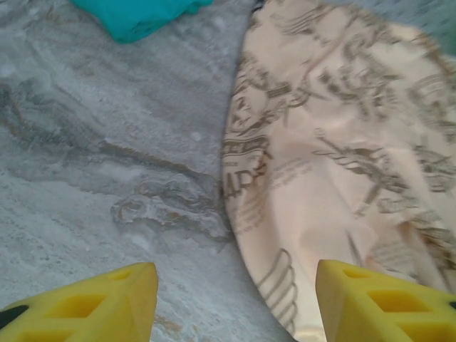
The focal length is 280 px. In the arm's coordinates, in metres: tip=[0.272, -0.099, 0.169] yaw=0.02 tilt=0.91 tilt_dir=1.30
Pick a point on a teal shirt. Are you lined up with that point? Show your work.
Teal shirt: pixel (139, 13)
Going straight down, the gripper lands at: (169, 286)
Gap right in the image ≈ -0.060 m
Gap up in the image ≈ 0.256 m
Image right, in the arm's axes = (cos(yaw), sin(yaw)) = (cos(0.02), sin(0.02)) = (1.000, 0.020)
Image up, in the arm's axes = (-sin(yaw), cos(yaw)) = (-0.020, 1.000)
Move = gap right × image right + gap up × image up = -0.060 × (1.000, 0.020) + 0.256 × (-0.020, 1.000) = (-0.065, 0.255) m
Target = tip + move = (0.272, -0.099) + (-0.065, 0.255) = (0.207, 0.156) m
Distance to move = √((-0.065)² + 0.255²) = 0.263 m
Lined up (within 0.02 m)? 0.263 ≥ 0.02, so no
